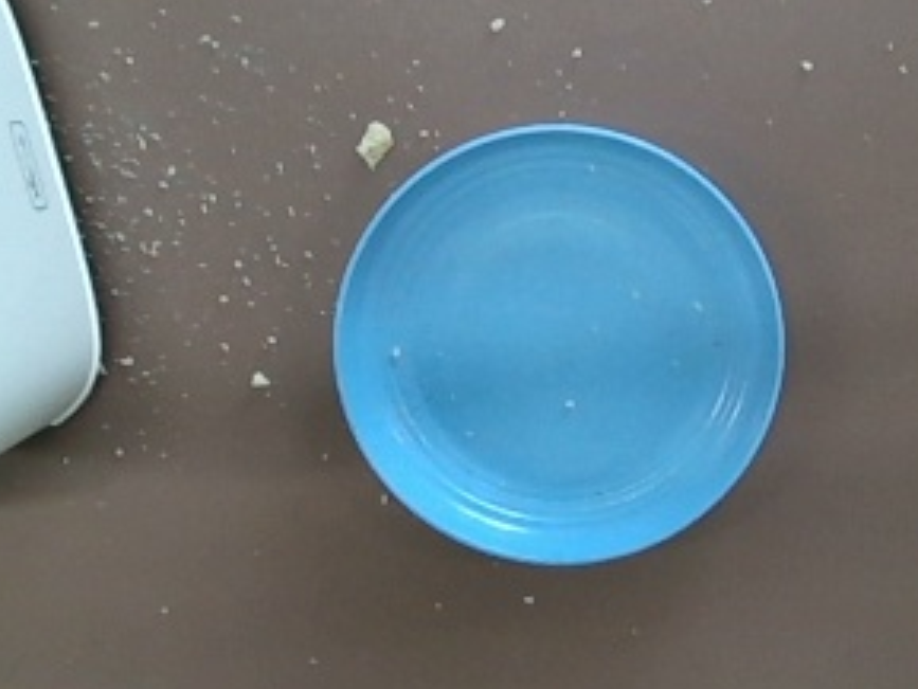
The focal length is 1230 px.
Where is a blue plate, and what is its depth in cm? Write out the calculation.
Pixel: (554, 319)
Opposite edges: (335, 344), (783, 344)
Size in the image = 783 - 335 = 448 px
Actual size ~ 19.7 cm
Distance = focal length * actual size / size in the image = 1230 * 19.7 / 448 = 54.1 cm
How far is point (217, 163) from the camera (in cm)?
54.8
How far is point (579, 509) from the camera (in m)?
0.566
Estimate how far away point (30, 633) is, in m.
0.591
